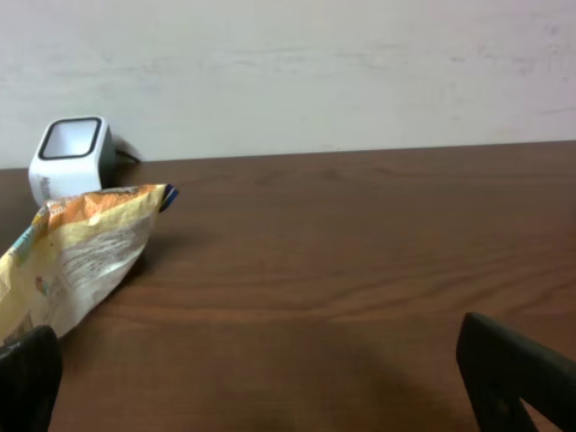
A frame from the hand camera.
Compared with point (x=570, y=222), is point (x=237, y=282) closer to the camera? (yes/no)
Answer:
Yes
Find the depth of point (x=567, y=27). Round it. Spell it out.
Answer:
Twenty-two inches
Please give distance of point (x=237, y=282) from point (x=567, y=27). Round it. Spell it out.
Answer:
Twenty-two inches
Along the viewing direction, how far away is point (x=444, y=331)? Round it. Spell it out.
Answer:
Twelve inches
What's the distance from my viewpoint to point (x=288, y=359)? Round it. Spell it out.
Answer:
Eleven inches
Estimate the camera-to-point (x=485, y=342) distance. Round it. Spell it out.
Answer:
Three inches
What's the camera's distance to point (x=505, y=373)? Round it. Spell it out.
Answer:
Three inches
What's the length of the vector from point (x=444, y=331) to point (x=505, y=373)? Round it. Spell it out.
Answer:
Ten inches
